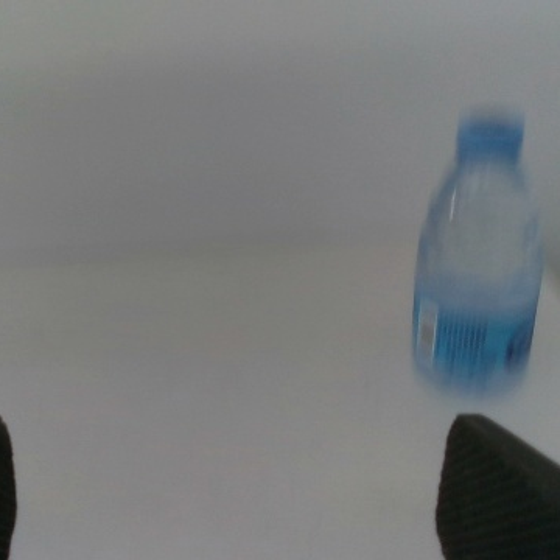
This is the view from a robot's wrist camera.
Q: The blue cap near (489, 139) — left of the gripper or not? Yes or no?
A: No.
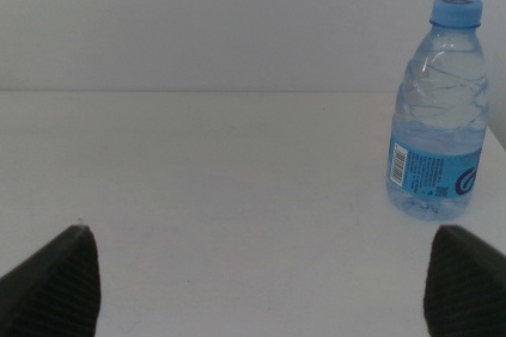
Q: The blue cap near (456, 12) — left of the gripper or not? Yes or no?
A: No.
